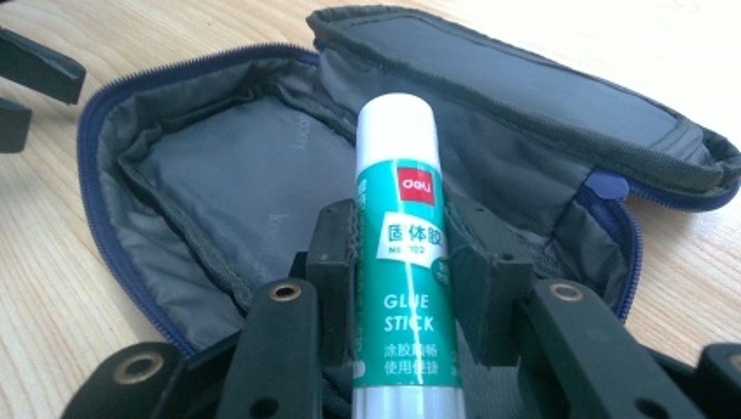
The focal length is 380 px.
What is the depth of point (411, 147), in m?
0.11
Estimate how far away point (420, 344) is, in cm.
7.7
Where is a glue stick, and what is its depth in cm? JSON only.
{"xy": [404, 365], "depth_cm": 7.6}
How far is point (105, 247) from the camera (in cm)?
12.1
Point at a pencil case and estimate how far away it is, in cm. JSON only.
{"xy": [217, 152], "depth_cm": 19.0}
